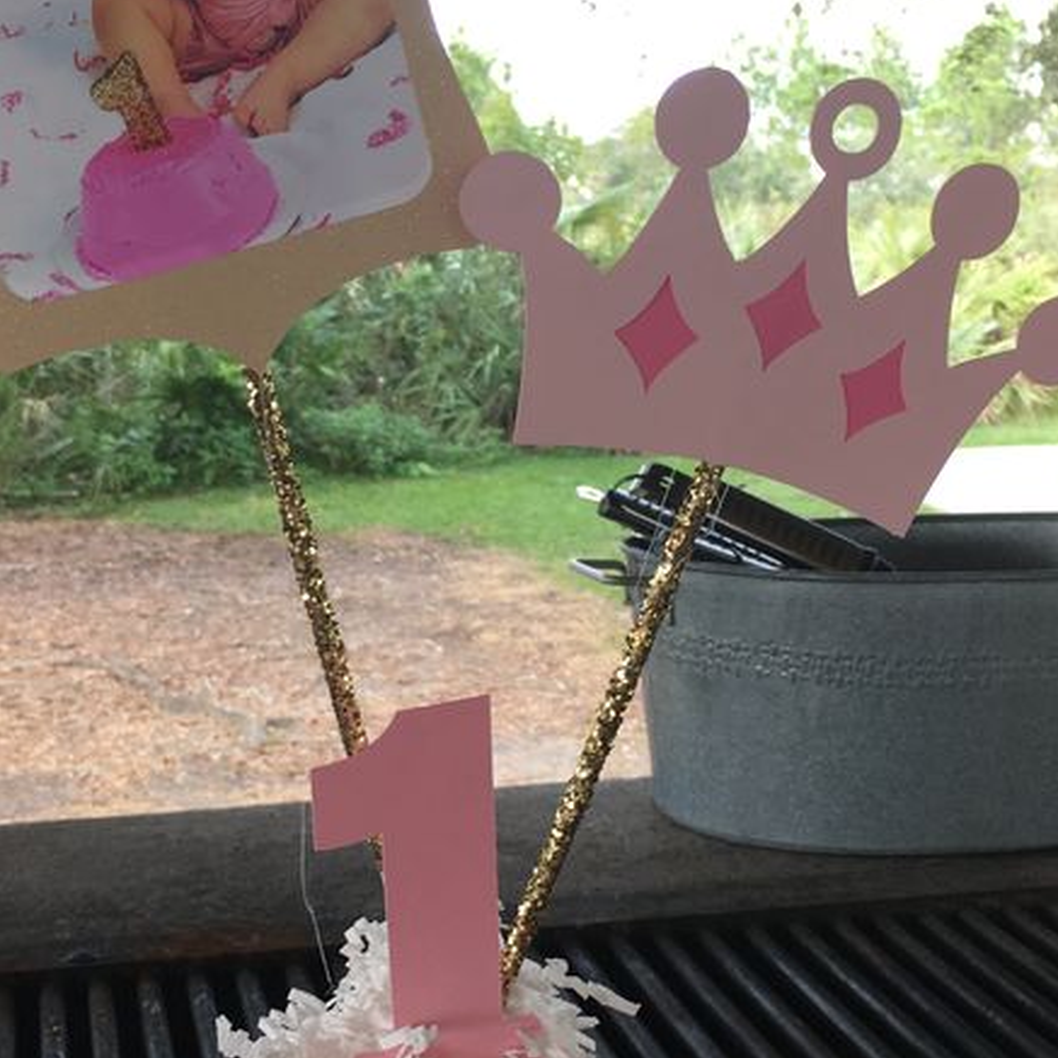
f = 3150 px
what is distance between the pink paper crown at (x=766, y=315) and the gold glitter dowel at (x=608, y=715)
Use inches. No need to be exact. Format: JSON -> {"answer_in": 4}
